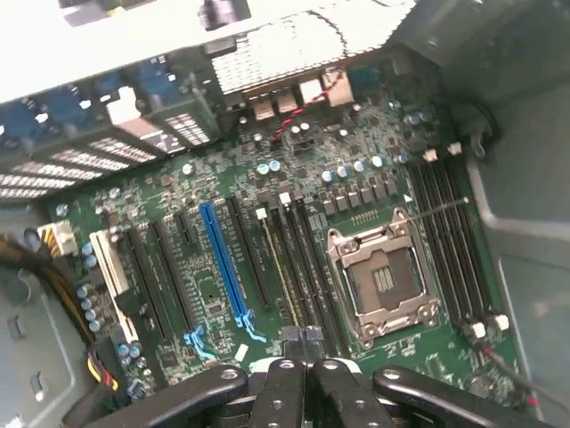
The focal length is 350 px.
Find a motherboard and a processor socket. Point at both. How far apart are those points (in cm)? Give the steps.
Motherboard: at (327, 216), depth ≈ 27.8 cm
Processor socket: at (385, 278), depth ≈ 28.3 cm
Gap across the image ≈ 6.9 cm
Depth gap = 28.3 − 27.8 = 0.5 cm
Distance = √(gap across the image² + depth gap²) = √(6.9² + 0.5²) = 6.9 cm
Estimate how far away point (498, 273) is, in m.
0.284
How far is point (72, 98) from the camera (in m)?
0.149
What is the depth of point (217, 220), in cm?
26.9
